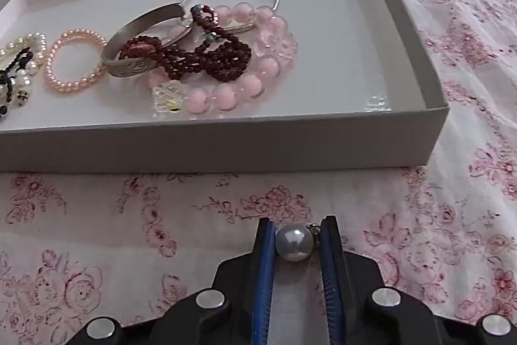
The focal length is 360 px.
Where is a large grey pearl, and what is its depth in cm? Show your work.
Pixel: (293, 241)
Opposite edges: (295, 224), (295, 262)
Span in pixels = 262 - 224 = 38 px
True span ~ 1.3 cm
Depth = focal length * true span / span in pixels = 360 * 1.3 / 38 = 12.3 cm
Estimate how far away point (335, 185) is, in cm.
14.2
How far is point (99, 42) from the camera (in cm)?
20.6
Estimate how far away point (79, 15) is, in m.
0.236
